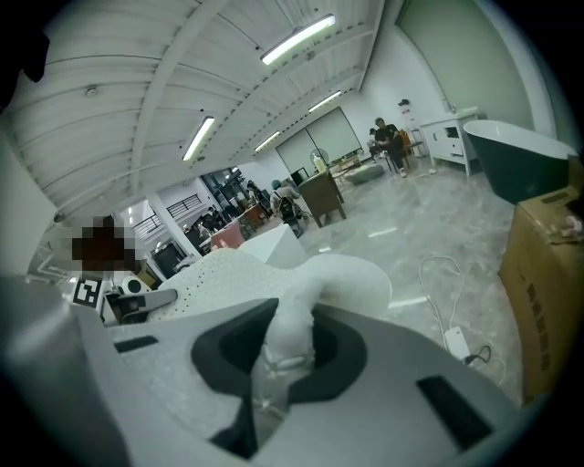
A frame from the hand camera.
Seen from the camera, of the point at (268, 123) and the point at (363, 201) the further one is the point at (268, 123).
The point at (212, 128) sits 8 feet from the camera.
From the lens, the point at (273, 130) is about 13 feet away.
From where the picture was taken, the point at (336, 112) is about 12 feet away.
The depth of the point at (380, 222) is 5 feet.
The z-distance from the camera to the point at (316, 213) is 7 feet.
